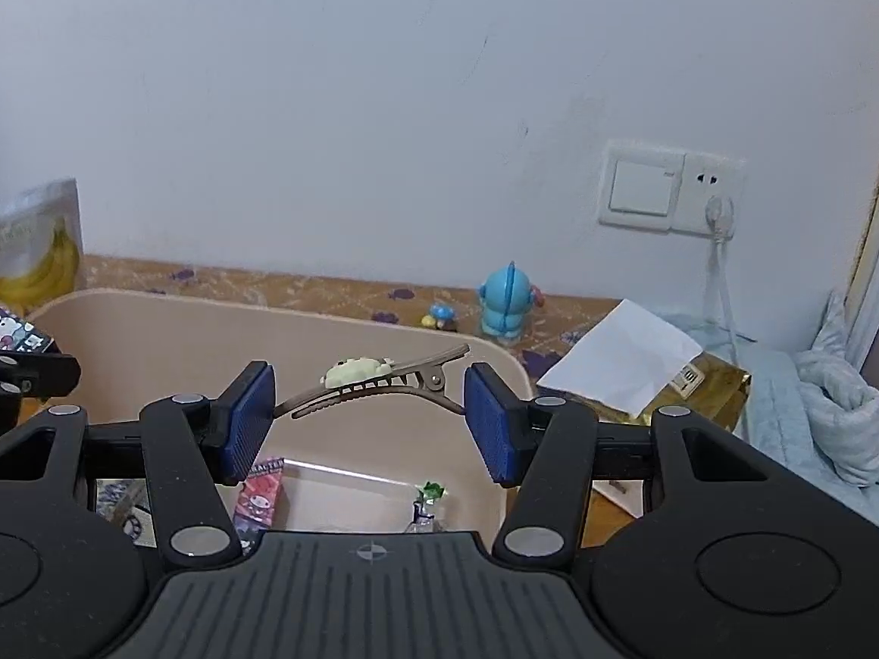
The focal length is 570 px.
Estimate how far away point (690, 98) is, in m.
0.507
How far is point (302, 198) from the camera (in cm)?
60.4
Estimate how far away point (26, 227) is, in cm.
41.9
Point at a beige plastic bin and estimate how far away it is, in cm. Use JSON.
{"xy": [357, 457], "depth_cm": 34.9}
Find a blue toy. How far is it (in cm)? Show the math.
Position in the image: (508, 296)
Opposite edges: (477, 288), (527, 311)
Size in the image = √((527 − 477)² + (311 − 288)²) = 55 px
Real size ≈ 5.3 cm
Distance = focal length × real size ÷ size in the image = 570 × 5.3 ÷ 55 = 54.9 cm
